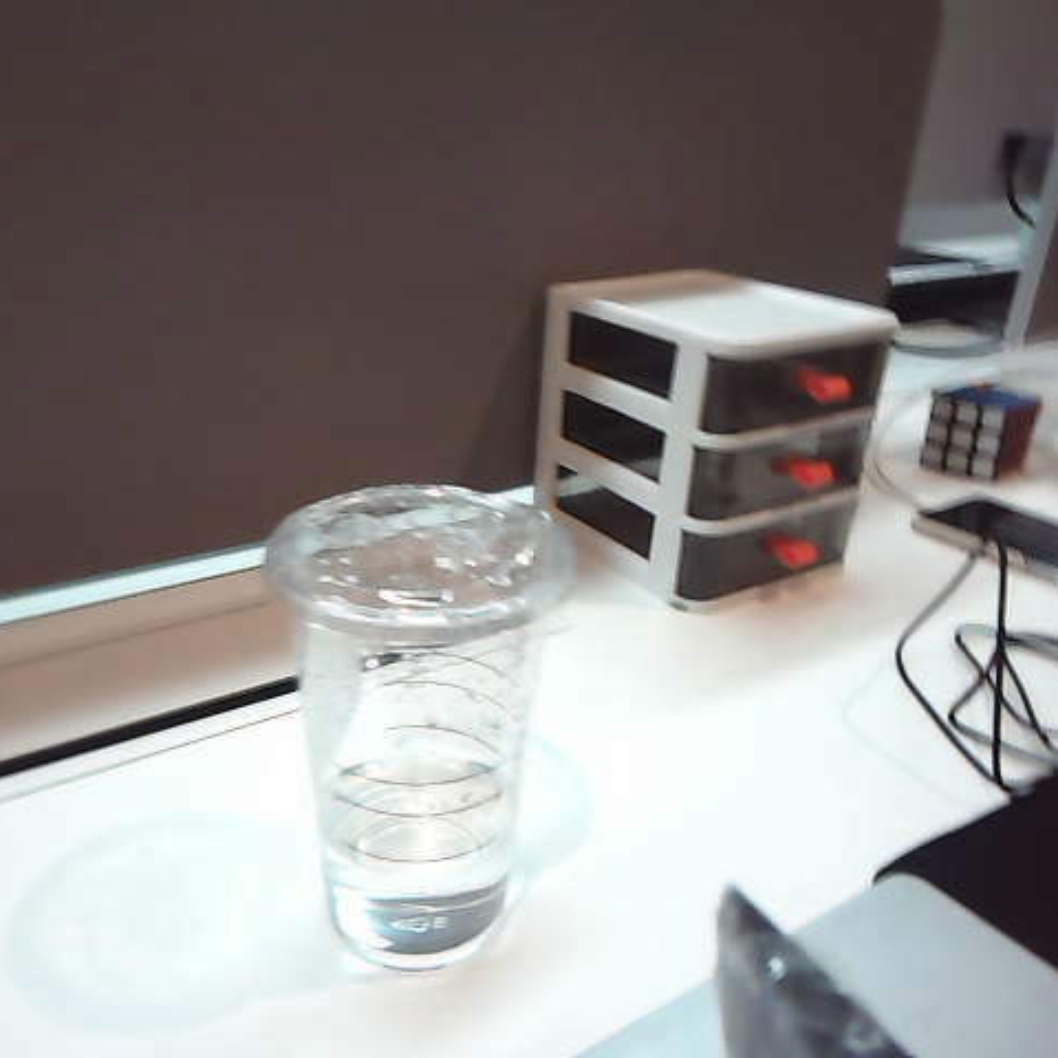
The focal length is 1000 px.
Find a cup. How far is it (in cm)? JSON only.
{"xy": [417, 585], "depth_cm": 28.4}
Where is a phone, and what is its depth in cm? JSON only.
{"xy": [1054, 552], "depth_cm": 62.0}
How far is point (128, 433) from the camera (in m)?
0.538
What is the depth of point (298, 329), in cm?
55.8
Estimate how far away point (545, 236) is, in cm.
60.9
